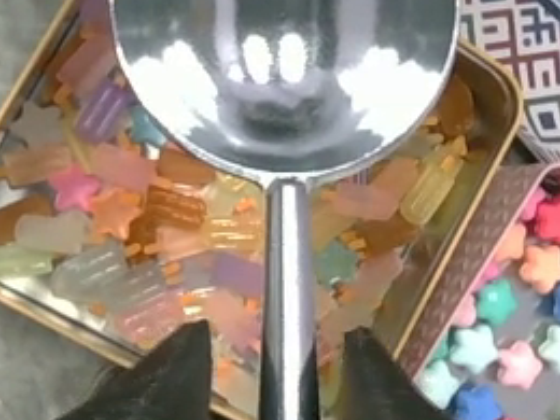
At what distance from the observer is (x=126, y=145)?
363mm

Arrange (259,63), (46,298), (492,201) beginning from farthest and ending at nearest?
(492,201) > (46,298) > (259,63)

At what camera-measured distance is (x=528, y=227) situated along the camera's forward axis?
1.338 ft

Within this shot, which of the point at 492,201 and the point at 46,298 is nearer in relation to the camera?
the point at 46,298

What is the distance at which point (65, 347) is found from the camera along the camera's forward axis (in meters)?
0.369

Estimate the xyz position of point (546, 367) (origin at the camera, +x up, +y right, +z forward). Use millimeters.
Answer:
(-78, 132, 412)

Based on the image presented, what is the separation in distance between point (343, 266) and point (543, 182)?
108 millimetres

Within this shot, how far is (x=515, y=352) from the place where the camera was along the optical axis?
40.2 centimetres

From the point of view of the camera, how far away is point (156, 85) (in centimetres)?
14.8

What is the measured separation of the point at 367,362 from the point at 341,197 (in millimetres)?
260

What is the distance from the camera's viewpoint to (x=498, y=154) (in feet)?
1.175

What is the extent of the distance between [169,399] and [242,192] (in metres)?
0.276

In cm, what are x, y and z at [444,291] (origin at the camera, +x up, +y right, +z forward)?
(-3.6, 7.3, 37.2)

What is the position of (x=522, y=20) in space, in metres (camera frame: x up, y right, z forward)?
(0.093, 0.120, 0.418)

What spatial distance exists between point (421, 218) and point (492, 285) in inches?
1.95

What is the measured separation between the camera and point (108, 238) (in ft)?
1.184

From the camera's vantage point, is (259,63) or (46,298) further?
(46,298)

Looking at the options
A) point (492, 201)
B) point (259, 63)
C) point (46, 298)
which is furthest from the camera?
point (492, 201)

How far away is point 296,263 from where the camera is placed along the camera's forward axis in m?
0.137

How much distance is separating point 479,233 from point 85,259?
0.564 feet

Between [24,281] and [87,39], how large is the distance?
0.104 meters

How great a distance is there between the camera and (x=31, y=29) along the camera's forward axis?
368mm
